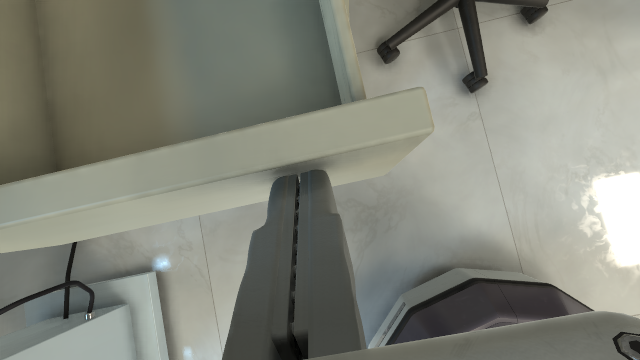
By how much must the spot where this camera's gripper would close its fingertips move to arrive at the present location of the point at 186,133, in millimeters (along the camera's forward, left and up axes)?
(95, 96, 33)

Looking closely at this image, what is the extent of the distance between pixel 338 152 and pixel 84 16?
11.13 inches

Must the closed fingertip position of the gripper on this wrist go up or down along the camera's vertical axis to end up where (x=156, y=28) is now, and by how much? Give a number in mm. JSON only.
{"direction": "up", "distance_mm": 118}

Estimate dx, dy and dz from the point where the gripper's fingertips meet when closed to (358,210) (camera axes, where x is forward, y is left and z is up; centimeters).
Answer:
(68.8, -10.9, -8.4)

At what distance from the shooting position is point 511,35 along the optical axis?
831 mm

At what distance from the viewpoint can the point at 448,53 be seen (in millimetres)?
844

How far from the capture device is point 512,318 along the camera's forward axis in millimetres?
547

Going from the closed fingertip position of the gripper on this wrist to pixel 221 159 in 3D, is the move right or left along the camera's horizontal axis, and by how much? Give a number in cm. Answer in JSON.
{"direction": "left", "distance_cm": 2.6}

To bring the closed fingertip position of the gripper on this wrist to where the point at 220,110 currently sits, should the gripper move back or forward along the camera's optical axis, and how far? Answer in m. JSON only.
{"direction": "forward", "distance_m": 0.094}

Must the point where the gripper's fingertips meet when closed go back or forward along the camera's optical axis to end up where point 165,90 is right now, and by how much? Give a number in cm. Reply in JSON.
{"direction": "forward", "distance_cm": 10.0}

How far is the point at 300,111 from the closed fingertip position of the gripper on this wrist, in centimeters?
10.0

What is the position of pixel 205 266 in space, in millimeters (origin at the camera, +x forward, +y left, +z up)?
(863, 314, -237)

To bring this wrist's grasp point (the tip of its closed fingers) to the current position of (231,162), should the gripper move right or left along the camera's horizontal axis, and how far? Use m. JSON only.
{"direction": "left", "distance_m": 0.022}

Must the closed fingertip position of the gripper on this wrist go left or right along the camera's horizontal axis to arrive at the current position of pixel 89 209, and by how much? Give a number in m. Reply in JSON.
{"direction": "left", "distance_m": 0.073}

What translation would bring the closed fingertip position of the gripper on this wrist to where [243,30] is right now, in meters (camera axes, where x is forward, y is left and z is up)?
(0.097, 0.053, 0.113)

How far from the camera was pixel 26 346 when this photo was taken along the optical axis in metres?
0.571

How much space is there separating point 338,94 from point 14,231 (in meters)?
0.191

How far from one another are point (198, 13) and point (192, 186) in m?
0.202

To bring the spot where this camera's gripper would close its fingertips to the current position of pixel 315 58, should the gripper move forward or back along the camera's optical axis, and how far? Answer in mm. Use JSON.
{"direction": "forward", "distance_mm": 90}

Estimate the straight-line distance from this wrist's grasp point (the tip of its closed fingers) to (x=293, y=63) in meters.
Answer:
0.125
